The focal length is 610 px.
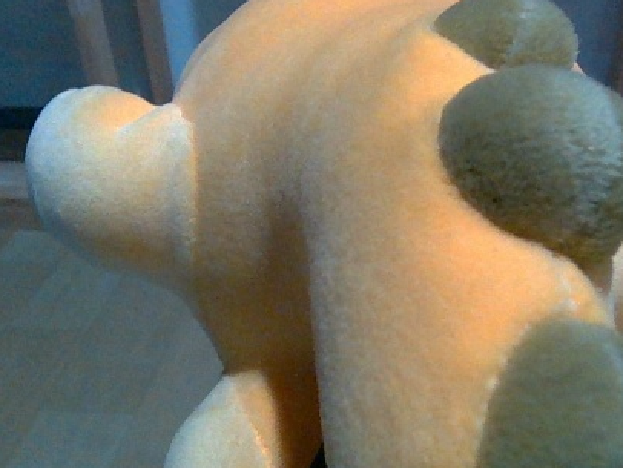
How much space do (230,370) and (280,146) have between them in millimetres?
49

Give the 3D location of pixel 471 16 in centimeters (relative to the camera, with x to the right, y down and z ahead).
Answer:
(1.9, -2.6, 7.1)

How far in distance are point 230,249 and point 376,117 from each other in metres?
0.05

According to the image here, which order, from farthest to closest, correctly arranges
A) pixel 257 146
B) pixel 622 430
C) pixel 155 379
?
pixel 155 379
pixel 257 146
pixel 622 430

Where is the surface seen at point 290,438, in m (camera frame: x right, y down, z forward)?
(-0.004, 0.036, 0.110)

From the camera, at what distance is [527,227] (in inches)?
2.31

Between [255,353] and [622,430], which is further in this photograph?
[255,353]

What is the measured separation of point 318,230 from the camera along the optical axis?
2.94 inches

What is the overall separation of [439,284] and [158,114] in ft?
0.29

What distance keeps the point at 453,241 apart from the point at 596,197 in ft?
0.05

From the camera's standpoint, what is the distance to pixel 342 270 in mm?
68

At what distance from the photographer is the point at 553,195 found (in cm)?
5.6

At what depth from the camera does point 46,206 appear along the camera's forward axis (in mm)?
136

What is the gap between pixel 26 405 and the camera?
0.79 meters

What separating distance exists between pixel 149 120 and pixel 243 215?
0.118 feet

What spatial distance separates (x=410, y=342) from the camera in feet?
0.20

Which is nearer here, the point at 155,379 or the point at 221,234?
the point at 221,234

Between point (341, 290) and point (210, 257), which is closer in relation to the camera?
point (341, 290)

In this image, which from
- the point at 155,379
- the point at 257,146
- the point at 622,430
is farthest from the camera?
the point at 155,379

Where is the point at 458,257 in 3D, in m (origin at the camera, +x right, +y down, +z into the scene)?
(0.015, 0.002, 0.060)

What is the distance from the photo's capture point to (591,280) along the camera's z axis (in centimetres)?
6.0

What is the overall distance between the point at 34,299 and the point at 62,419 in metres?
0.26

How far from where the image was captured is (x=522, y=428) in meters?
0.05
